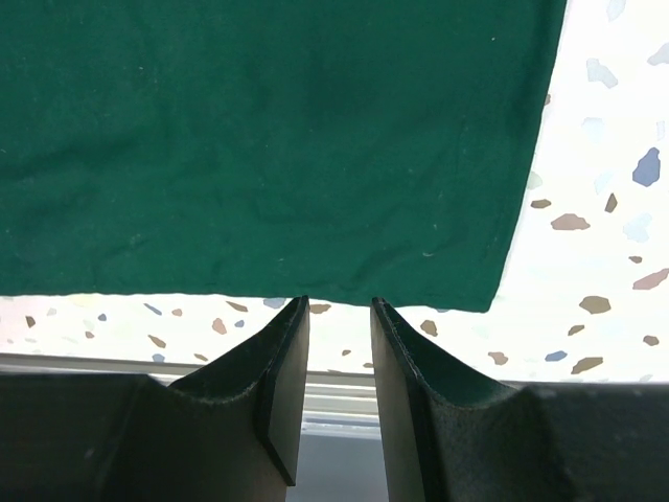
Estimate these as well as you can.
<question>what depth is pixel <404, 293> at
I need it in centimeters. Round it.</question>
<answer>27 cm</answer>
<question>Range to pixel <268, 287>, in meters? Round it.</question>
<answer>0.28 m</answer>
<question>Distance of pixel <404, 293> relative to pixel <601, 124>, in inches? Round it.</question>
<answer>6 in</answer>
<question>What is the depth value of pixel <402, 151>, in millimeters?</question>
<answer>209 mm</answer>
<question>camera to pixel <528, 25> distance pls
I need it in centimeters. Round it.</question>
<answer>17 cm</answer>
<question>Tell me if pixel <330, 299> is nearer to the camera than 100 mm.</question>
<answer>no</answer>
